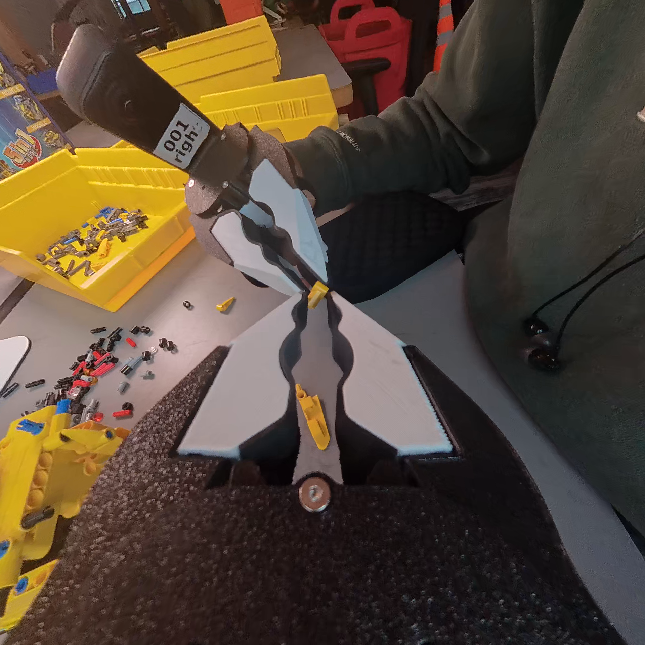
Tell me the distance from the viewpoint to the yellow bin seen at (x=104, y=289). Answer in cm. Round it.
30
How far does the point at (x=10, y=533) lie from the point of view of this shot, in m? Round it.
0.11
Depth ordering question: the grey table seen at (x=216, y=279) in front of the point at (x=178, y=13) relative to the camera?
Yes.
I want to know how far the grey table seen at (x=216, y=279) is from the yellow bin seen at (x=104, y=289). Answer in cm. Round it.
12
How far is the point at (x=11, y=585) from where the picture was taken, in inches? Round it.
4
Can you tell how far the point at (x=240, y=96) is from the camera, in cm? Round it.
48
